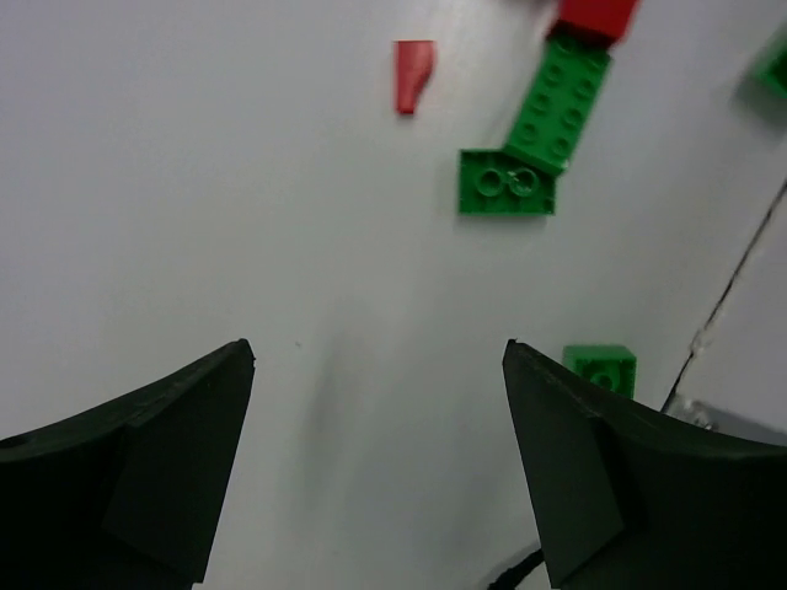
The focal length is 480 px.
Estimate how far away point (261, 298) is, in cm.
28.1
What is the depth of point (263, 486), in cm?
31.1
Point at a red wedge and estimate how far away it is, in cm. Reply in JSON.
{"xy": [413, 74], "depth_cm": 23.2}
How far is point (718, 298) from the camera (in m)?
0.252
